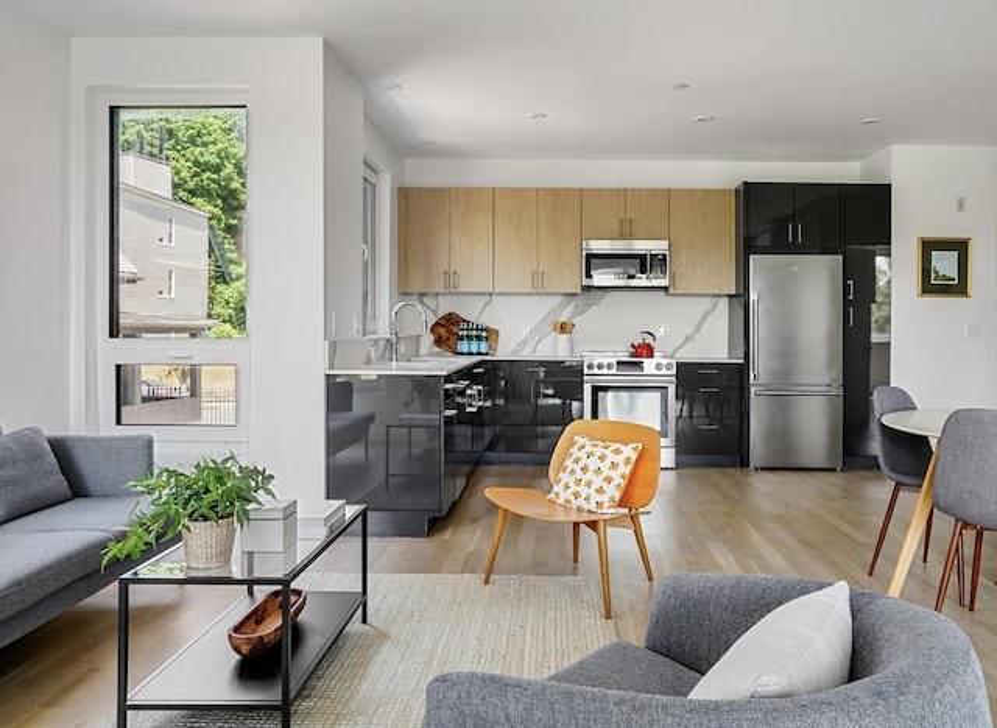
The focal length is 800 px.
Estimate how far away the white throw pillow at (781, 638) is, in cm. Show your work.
Edges: (687, 696), (852, 631)
True size: about 24.8 cm
Size in pixels = sqrt((852 - 687)^2 + (696 - 631)^2) = 177 px
Distance from the camera = focal length * true size / size in pixels = 800 * 24.8 / 177 = 112.1 cm
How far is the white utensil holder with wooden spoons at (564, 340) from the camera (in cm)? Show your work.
Edges: (565, 320), (562, 356)
True size: about 32.4 cm
Size in pixels = sqrt((565 - 562)^2 + (356 - 320)^2) = 36 px
Distance from the camera = focal length * true size / size in pixels = 800 * 32.4 / 36 = 720.0 cm
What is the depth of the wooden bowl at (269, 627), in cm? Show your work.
Edges: (235, 653), (302, 590)
True size: about 26.6 cm
Size in pixels = sqrt((302 - 235)^2 + (653 - 590)^2) = 92 px
Distance from the camera = focal length * true size / size in pixels = 800 * 26.6 / 92 = 231.3 cm
